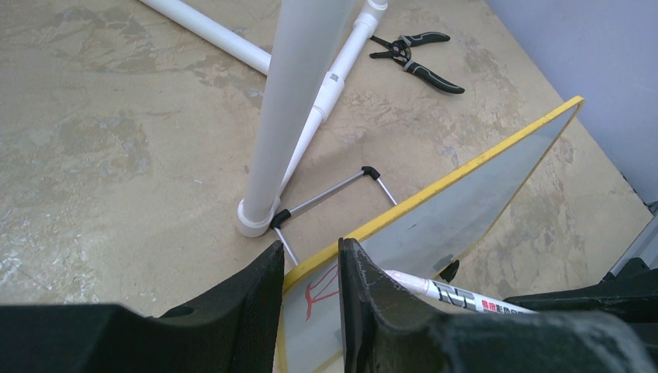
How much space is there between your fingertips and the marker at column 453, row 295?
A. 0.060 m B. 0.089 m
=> B
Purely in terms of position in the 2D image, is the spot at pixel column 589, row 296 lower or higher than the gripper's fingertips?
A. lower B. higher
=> A
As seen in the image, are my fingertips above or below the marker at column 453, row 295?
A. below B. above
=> B
